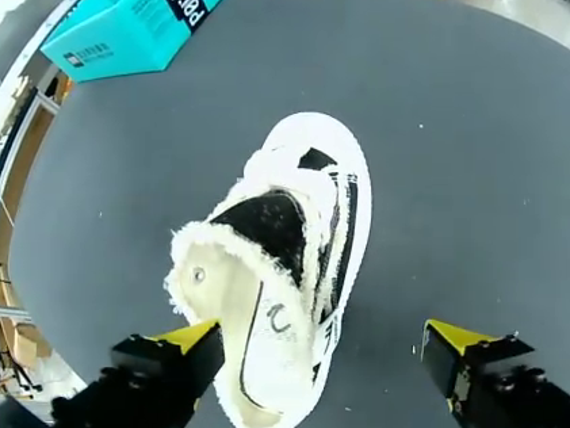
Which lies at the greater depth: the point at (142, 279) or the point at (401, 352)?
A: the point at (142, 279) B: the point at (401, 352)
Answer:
A
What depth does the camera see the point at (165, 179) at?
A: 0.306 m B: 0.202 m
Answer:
A
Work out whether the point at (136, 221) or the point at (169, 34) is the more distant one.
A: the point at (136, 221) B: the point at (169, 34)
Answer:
B
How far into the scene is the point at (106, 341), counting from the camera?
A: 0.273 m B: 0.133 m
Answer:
A
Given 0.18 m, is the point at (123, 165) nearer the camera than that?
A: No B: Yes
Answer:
A
